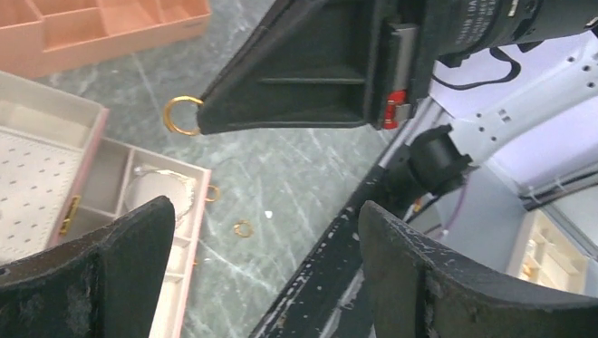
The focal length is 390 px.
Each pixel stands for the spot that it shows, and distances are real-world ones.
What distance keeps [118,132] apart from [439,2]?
41.2cm

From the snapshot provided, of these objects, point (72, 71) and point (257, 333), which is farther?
point (72, 71)

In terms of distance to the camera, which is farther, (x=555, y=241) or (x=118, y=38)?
(x=555, y=241)

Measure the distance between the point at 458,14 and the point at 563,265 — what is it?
750 millimetres

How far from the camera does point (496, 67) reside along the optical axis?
28.91 inches

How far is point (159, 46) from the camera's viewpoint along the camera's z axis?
549 mm

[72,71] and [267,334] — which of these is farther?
[72,71]

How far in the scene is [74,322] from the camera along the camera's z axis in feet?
0.249

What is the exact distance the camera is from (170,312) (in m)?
0.388

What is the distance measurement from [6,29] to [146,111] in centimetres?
16.9

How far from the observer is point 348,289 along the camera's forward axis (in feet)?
1.671

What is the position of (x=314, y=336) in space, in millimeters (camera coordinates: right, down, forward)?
(18, 194, 457)

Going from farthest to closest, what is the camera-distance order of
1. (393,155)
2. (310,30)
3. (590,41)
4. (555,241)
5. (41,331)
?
(555,241), (393,155), (590,41), (310,30), (41,331)

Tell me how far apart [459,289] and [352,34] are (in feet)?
0.430

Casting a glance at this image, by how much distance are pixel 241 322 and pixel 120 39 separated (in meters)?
0.376

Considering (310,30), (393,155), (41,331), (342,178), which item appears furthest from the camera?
(393,155)

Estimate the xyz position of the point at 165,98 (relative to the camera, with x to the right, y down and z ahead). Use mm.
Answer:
(-179, -95, 514)

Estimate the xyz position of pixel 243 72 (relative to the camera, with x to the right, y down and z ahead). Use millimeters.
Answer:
(-25, -43, 172)

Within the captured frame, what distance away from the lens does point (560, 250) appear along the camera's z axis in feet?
2.491

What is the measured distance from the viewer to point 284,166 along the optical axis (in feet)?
1.829

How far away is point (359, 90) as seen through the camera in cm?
18.3

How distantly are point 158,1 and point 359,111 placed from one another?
44.4 cm

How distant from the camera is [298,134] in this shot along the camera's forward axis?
600 millimetres
